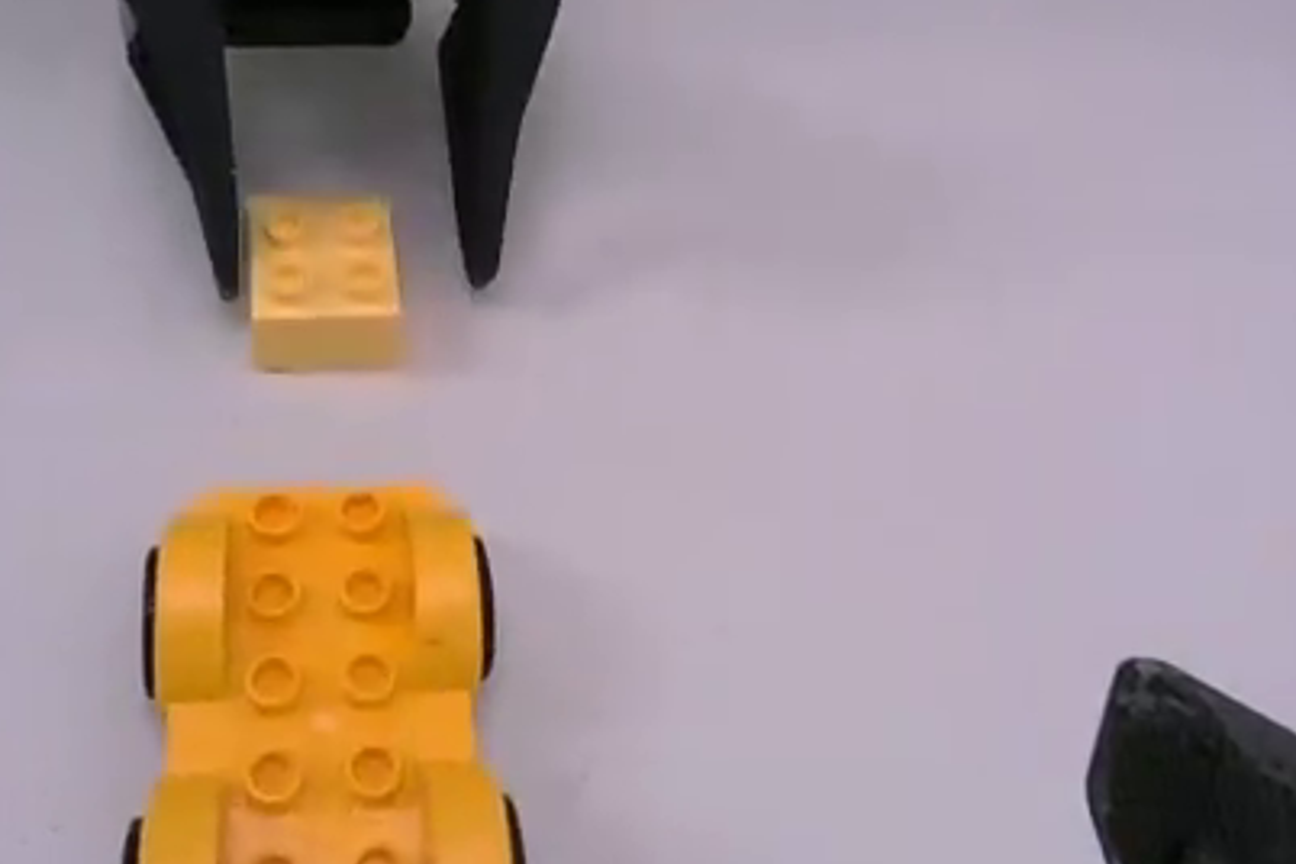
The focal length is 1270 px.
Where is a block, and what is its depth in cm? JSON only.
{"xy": [324, 262], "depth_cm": 27.9}
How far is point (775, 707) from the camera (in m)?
0.243
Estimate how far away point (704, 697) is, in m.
0.242
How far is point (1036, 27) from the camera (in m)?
0.401
